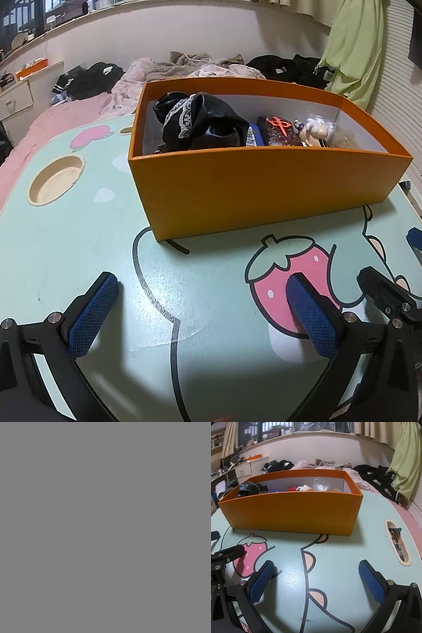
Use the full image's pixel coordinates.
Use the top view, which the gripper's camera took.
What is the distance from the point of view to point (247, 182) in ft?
0.322

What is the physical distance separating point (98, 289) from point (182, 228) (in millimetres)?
61

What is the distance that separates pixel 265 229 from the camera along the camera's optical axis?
13.9cm

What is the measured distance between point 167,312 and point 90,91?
118.8 centimetres

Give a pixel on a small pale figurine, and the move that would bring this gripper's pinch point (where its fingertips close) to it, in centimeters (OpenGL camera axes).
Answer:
[316,130], offset (10.7, 11.7, -3.1)

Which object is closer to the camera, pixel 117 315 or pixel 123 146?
pixel 117 315

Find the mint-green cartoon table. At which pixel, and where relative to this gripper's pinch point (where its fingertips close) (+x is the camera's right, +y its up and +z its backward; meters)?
(72, 260), offset (-0.090, 0.006, 0.017)

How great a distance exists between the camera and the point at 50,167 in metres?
0.173

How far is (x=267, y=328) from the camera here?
95 millimetres

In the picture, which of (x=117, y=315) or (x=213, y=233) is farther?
(x=213, y=233)

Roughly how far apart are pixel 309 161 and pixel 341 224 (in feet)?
0.291

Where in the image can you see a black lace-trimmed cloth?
[199, 124]

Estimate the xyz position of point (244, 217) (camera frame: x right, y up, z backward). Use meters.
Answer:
(0.022, -0.004, -0.127)

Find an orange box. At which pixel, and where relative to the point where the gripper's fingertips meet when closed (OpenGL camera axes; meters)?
(267,188), offset (0.037, 0.052, 0.024)

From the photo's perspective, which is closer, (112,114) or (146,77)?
(112,114)

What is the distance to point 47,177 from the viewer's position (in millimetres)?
169

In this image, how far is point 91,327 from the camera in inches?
2.68

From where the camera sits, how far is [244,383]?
0.074 metres

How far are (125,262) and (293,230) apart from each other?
11.9cm

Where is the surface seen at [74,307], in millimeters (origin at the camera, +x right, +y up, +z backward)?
(-61, -43, -66)

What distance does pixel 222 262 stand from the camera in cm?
12.1
